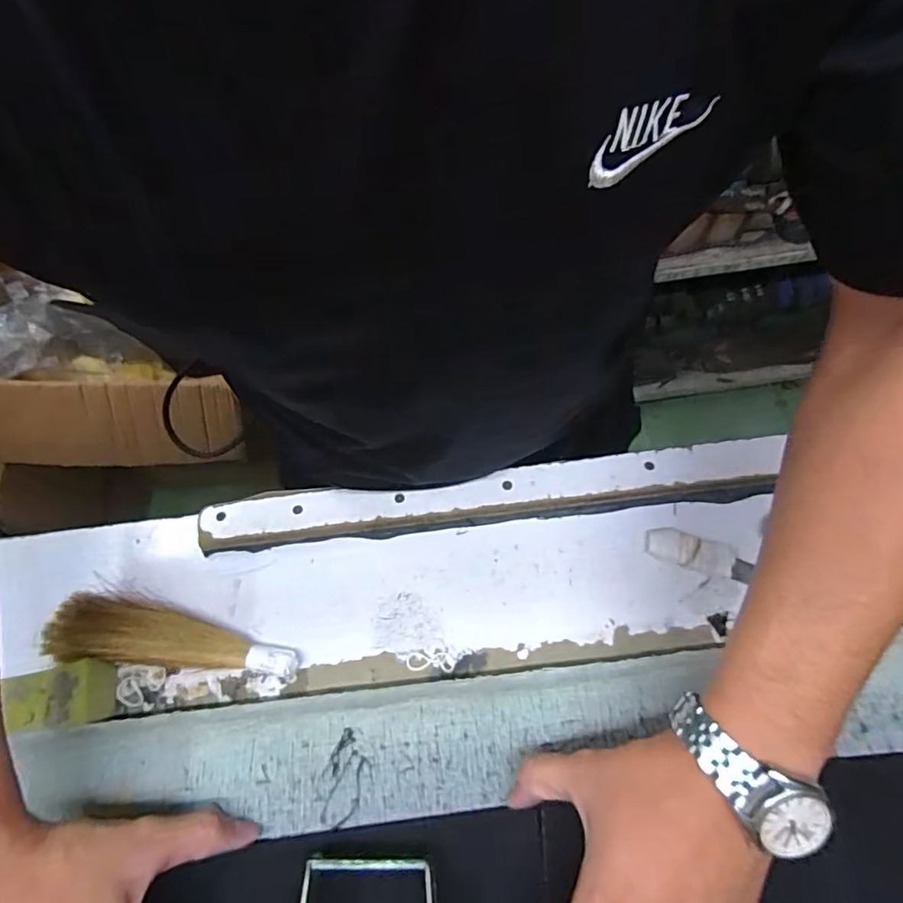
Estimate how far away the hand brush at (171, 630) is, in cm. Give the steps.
Opposite edges: (42, 635), (300, 656)
Actual size parallel to the image plane ≈ 19.6 cm
Apparent size = √((300 - 42)² + (656 - 635)²) = 259 px
Focal length ≈ 550 px
Distance = focal length · actual size / apparent size = 550 · 19.6 / 259 = 41.6 cm
